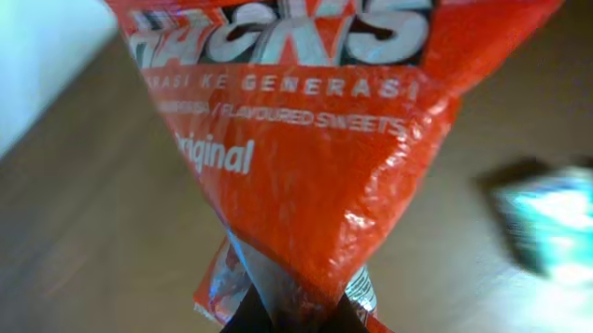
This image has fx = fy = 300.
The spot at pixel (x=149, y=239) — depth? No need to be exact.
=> 0.29m
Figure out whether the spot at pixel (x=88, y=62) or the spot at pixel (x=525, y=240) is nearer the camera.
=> the spot at pixel (x=525, y=240)
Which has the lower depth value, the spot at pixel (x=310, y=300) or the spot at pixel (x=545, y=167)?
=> the spot at pixel (x=310, y=300)
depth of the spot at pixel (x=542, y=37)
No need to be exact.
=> 0.26m
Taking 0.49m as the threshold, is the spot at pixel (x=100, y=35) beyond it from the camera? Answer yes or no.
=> no
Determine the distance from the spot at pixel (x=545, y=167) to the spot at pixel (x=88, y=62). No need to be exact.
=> 0.44m
